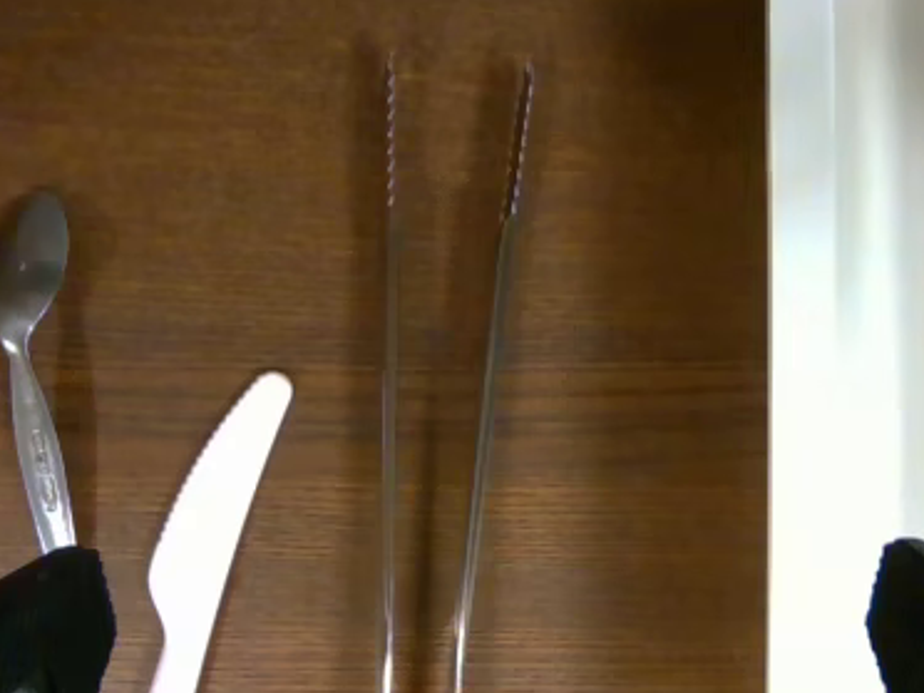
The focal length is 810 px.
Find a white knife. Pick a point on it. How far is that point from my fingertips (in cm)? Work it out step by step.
Where the fingertips would meet: at (488, 588), depth ≈ 9.5 cm
White knife: at (199, 540), depth ≈ 23.7 cm
Forward = object depth - fingertip depth = 23.7 - 9.5 = 14.2 cm
Right of the fingertips ≈ -8.6 cm
Down from the fingertips ≈ 3.6 cm
Total distance = √(forward² + right² + down²) = √(14.2² + (-8.6)² + 3.6²) = 17.0 cm
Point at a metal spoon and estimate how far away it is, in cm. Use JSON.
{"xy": [23, 276], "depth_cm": 23.3}
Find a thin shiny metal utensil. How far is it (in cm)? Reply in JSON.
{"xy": [525, 103], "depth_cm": 24.8}
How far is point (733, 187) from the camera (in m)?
0.254
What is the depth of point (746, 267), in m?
0.254
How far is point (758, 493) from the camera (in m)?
0.254
